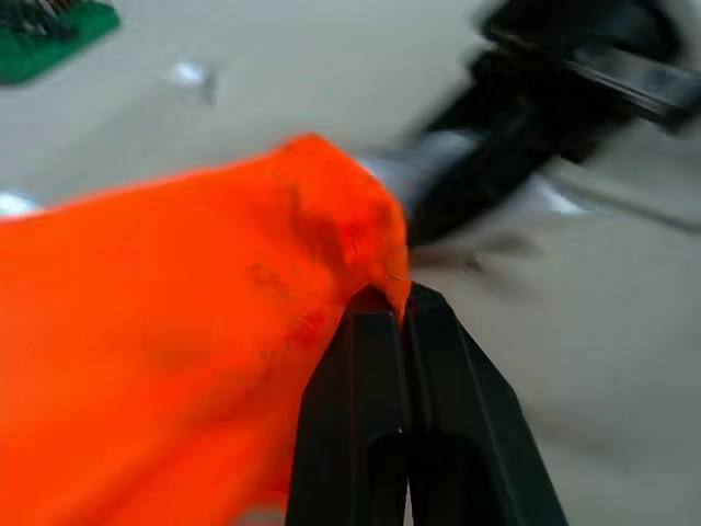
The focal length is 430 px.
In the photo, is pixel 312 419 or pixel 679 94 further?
pixel 679 94

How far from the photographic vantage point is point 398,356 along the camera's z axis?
0.066 m

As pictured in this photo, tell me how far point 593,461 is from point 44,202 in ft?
0.871

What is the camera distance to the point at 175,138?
0.247 meters

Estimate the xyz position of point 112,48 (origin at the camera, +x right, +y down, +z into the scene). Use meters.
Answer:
(-0.186, -0.168, 0.334)

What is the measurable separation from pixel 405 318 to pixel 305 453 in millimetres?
28

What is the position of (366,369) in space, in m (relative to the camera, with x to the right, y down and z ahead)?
(0.002, 0.016, 0.063)

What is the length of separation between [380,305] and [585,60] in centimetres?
10.3

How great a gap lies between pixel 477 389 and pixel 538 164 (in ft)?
0.377

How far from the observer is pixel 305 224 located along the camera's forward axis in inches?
4.74

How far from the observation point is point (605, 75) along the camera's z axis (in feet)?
0.399

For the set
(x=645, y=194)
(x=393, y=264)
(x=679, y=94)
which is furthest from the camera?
(x=645, y=194)

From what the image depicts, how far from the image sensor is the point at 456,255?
0.164 m

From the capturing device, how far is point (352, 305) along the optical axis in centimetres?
7.6

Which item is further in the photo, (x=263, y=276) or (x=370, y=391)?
(x=263, y=276)

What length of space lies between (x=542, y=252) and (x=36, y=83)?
0.356 m

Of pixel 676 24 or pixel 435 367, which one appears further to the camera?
pixel 676 24

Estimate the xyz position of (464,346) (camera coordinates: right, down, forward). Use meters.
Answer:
(0.018, 0.013, 0.068)

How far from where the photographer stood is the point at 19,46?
1.061 ft

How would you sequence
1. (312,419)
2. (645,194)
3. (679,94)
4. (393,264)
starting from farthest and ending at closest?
(645,194)
(679,94)
(393,264)
(312,419)

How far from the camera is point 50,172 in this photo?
0.790ft

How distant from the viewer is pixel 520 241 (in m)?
0.167

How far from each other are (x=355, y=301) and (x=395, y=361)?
16 mm
